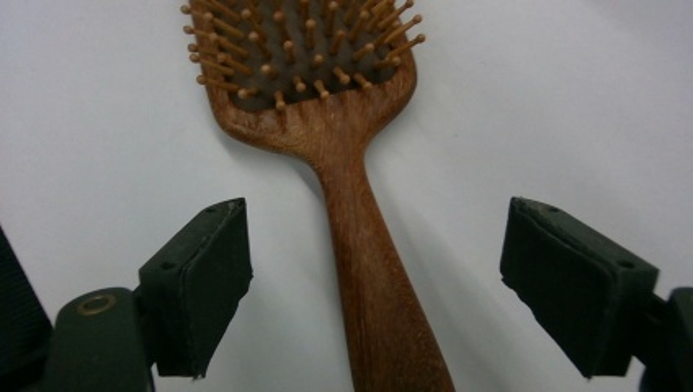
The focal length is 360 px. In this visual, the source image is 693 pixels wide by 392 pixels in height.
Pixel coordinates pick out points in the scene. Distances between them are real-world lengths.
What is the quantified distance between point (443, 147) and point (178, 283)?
4.57 inches

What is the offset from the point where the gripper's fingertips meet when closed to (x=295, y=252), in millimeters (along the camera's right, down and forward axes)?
(-28, 12, 19)

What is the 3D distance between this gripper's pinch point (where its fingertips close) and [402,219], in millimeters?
28

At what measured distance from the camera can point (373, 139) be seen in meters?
0.147

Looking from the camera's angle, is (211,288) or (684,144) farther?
(684,144)

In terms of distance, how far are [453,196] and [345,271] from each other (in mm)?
55

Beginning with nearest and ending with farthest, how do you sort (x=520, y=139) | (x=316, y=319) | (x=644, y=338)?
(x=644, y=338)
(x=316, y=319)
(x=520, y=139)

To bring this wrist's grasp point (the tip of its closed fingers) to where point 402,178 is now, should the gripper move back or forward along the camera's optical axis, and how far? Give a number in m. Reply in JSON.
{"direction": "forward", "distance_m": 0.030}

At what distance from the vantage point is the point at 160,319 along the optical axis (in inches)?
2.46

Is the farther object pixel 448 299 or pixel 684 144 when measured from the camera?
pixel 684 144

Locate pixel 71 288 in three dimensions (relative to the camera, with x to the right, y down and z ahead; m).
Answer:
(-0.098, 0.033, 0.126)

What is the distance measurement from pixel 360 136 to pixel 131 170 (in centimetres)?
9.1

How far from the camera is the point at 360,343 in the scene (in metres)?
0.108

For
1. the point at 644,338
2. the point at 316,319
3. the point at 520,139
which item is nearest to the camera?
the point at 644,338

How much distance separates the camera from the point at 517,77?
0.520ft

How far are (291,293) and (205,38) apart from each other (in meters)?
0.101

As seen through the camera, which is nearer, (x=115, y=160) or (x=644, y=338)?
(x=644, y=338)

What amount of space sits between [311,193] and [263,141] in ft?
0.088

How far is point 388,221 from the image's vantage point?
0.448 feet

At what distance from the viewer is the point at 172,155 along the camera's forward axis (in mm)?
142

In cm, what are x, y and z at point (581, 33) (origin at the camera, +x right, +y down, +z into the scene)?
(11.2, -7.8, 16.7)

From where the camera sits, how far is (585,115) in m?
0.154

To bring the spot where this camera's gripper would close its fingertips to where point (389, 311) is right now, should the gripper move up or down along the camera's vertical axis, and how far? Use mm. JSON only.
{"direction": "down", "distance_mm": 27}

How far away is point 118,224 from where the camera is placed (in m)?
0.133

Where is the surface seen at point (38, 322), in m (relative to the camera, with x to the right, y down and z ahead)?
(-0.106, 0.043, 0.122)

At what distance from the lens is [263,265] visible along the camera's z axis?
0.130 m

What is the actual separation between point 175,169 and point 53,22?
0.305 ft
